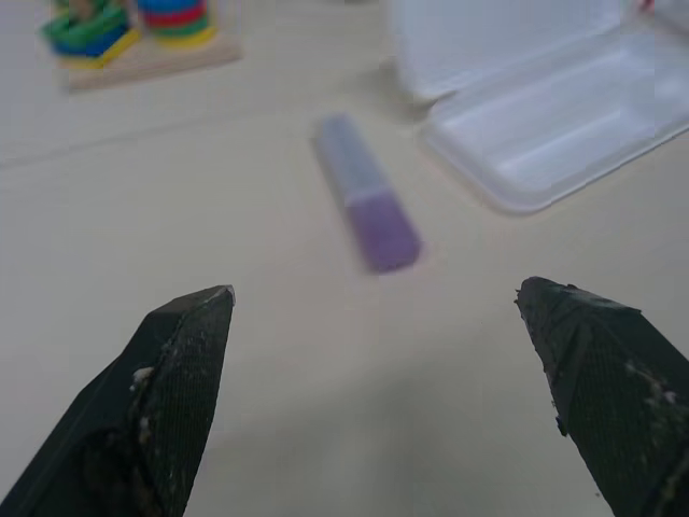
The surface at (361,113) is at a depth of 0.28 meters.
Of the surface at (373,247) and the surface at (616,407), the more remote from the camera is the surface at (373,247).
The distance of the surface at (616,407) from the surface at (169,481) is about 0.07 meters.
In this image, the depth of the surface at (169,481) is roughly 0.06 meters.
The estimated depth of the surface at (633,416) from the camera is 0.06 meters.
